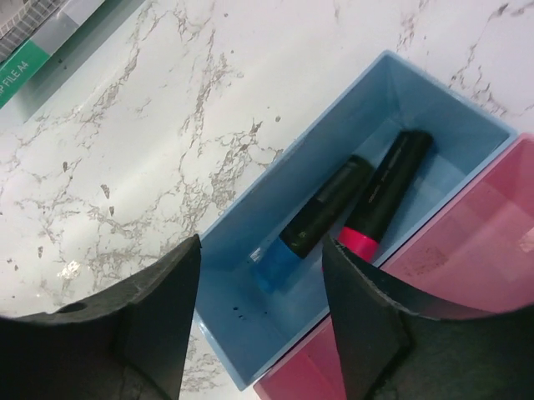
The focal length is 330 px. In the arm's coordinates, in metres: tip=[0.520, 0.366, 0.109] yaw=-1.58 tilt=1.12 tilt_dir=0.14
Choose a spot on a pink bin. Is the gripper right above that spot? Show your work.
Pink bin: at (470, 257)
Going straight down, the gripper lands at: (291, 255)
Offset right in the image ≈ 0.107 m
Offset up in the image ≈ -0.003 m
Image right, in the arm's axes = (cos(yaw), sin(yaw)) = (cos(-1.58), sin(-1.58)) = (-0.009, -1.000)
Image up, in the arm's axes = (-sin(yaw), cos(yaw)) = (1.000, -0.009)
Move = offset right × image right + offset up × image up = 0.107 × (-0.009, -1.000) + (-0.003) × (1.000, -0.009) = (-0.004, -0.107) m
New position = tip + move = (0.520, 0.366) + (-0.004, -0.107) = (0.516, 0.259) m
Distance to move = √((-0.004)² + (-0.107)²) = 0.107 m
Lined up (within 0.02 m)? 0.107 ≥ 0.02, so no
